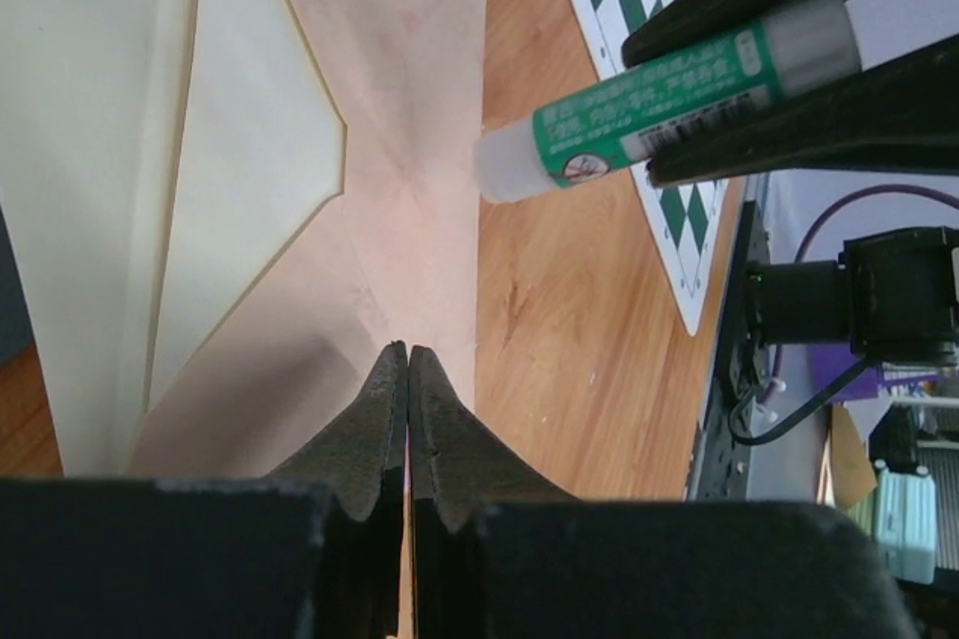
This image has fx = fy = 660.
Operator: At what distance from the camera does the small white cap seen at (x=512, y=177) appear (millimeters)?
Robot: Depth: 148 millimeters.
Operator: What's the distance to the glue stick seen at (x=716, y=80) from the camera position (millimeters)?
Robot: Depth: 121 millimeters.
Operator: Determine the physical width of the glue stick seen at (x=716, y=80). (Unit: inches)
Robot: Around 0.6 inches, I'd say.
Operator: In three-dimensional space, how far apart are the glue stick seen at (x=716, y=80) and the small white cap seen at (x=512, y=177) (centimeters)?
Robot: I'd say 4.6 centimeters.
